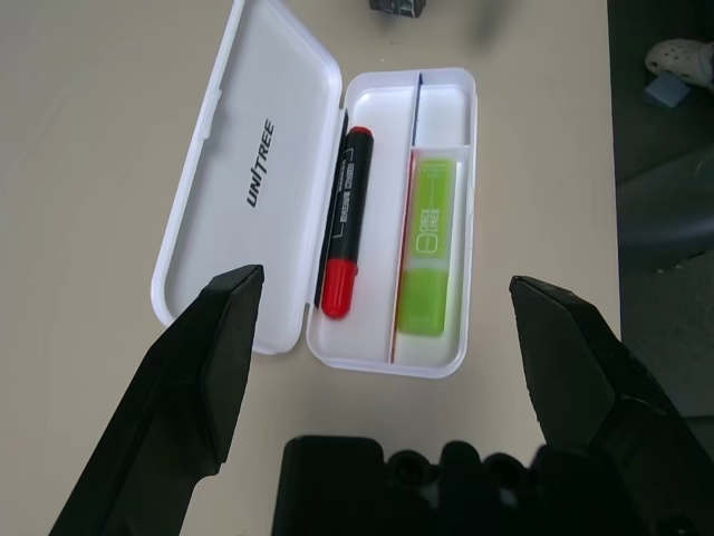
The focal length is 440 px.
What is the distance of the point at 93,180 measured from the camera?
0.34 m

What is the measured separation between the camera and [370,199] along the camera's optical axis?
10.89 inches

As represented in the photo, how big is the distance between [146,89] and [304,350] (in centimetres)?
26.7

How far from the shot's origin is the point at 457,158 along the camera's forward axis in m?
0.27

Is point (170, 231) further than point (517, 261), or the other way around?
point (517, 261)

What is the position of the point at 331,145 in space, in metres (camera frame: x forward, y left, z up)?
(0.284, 0.016, 0.080)

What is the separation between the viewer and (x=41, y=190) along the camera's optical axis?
34.6 cm

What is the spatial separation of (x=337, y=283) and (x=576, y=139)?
0.551ft

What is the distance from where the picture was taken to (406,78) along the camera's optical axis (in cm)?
29.5

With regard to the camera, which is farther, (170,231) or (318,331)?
(318,331)

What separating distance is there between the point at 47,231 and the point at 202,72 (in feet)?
0.57

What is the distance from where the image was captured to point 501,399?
22.1cm

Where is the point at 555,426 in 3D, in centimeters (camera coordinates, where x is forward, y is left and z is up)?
(9.4, -4.2, -3.3)

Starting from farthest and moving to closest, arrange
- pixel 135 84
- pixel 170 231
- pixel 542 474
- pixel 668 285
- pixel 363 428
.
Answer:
1. pixel 668 285
2. pixel 135 84
3. pixel 363 428
4. pixel 170 231
5. pixel 542 474

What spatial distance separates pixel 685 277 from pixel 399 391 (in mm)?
930

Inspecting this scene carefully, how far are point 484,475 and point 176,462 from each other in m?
0.05

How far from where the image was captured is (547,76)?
0.932 ft

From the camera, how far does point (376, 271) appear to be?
259mm

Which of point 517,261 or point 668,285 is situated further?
point 668,285

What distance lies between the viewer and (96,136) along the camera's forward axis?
13.98 inches

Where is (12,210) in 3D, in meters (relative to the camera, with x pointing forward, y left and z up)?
(0.346, 0.273, 0.047)

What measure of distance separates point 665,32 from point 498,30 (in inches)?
45.21

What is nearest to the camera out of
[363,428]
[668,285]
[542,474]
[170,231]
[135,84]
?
[542,474]
